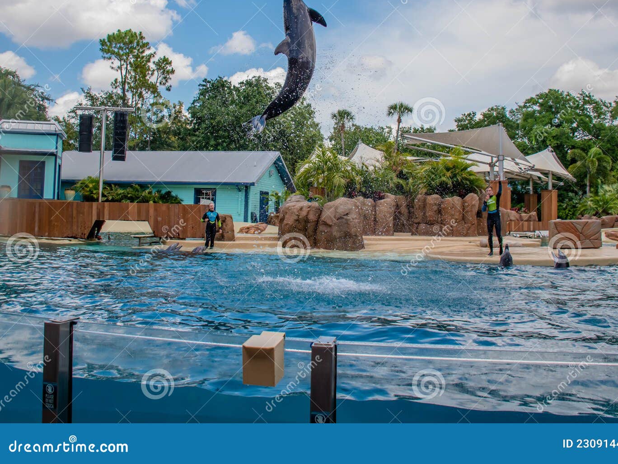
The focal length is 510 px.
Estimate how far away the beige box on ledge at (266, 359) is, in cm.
291.4
